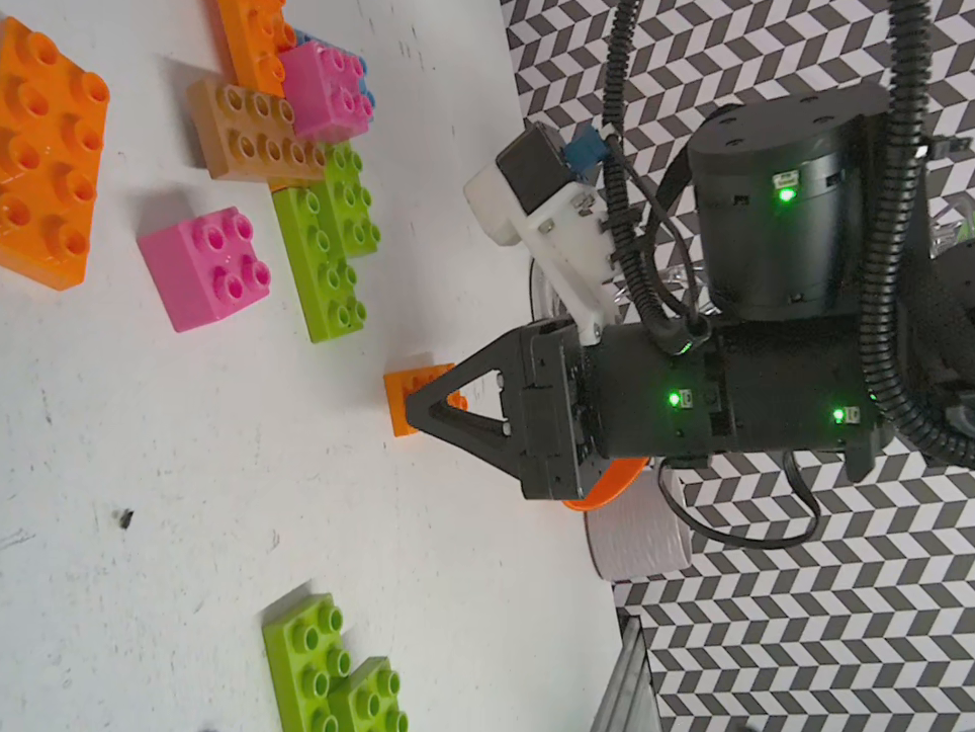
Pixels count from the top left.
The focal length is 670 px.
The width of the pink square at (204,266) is 3.5 centimeters.
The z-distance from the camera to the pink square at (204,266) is 22.7 centimeters.
